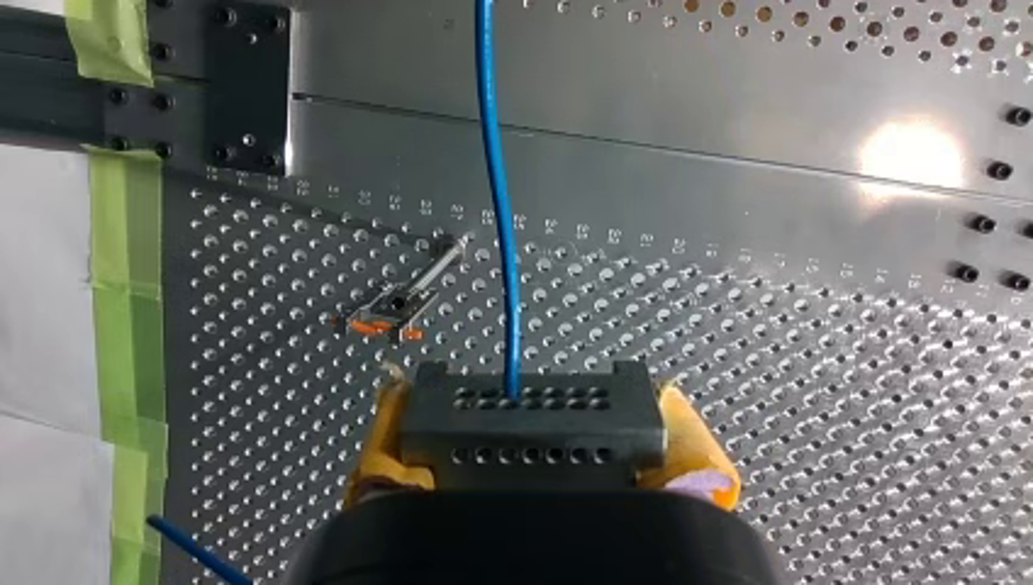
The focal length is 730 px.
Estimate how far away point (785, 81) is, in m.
0.416
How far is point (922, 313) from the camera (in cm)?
44.5
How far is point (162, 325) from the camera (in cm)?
50.8
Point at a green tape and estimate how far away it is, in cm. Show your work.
Pixel: (113, 52)
Opposite edges: (74, 43), (147, 43)
Apparent size = 147 - 74 = 73 px
True size ≈ 4.8 cm
Depth = focal length * true size / apparent size = 730 * 4.8 / 73 = 48.0 cm
